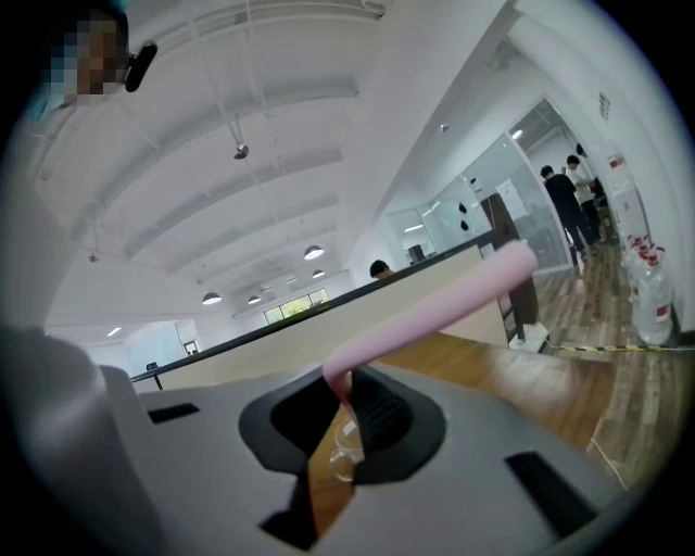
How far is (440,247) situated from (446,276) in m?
3.38

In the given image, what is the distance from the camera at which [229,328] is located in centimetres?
506.8

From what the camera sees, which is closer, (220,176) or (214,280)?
(220,176)

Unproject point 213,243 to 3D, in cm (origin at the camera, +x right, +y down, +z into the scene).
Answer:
(-348.4, -89.7, 341.5)

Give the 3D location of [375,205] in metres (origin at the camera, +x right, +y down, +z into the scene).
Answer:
(0.428, -1.249, 2.637)

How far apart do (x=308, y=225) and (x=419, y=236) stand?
3053 millimetres

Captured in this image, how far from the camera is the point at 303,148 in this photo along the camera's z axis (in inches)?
96.06

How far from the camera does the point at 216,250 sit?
3.66 metres

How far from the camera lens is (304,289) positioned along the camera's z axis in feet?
17.53

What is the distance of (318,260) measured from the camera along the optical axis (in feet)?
17.31

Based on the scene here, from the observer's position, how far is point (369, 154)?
2.12 meters

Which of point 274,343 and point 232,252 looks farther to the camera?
point 232,252

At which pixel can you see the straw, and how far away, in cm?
[434, 315], 6.2 cm

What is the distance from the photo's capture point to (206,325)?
4593 millimetres

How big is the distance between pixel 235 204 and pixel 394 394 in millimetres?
3970

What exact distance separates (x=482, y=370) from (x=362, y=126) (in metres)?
2.97

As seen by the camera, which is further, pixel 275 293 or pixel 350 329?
pixel 275 293

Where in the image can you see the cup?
(342, 454)

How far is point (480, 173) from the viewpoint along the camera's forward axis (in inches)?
86.24
